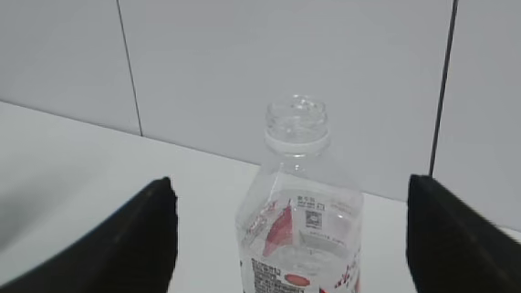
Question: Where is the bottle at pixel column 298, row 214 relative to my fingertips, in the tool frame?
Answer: right 0.2 inches, down 2.5 inches, forward 3.2 inches

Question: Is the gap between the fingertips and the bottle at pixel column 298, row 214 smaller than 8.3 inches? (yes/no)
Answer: yes

